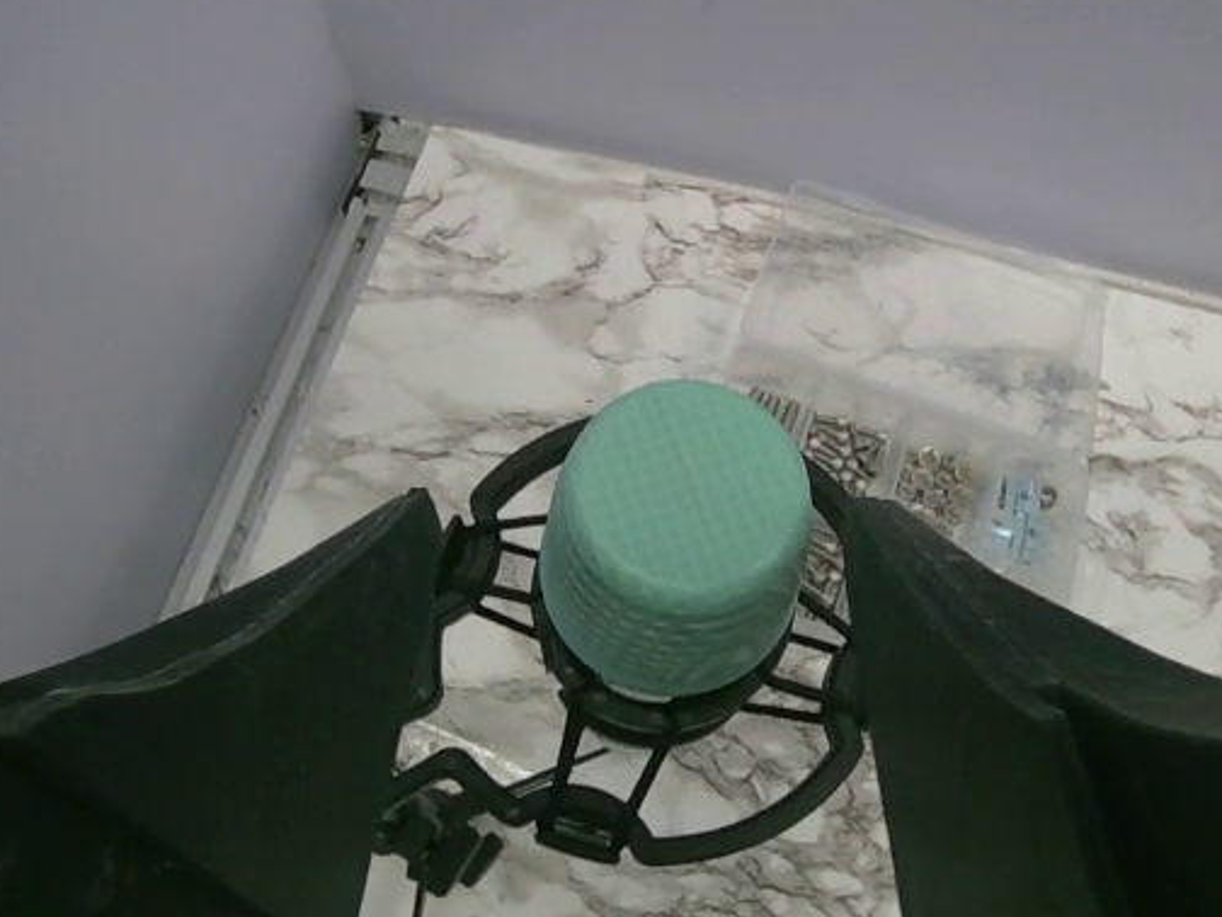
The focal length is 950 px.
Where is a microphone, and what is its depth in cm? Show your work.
Location: (677, 520)
Endpoints: (549, 515), (801, 567)
Apparent size = sqrt((801 - 549)^2 + (567 - 515)^2) = 257 px
Physical size: about 3.7 cm
Depth = focal length * physical size / apparent size = 950 * 3.7 / 257 = 13.7 cm
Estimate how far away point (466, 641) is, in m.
0.465
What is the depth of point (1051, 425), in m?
0.547
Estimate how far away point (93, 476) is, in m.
0.411
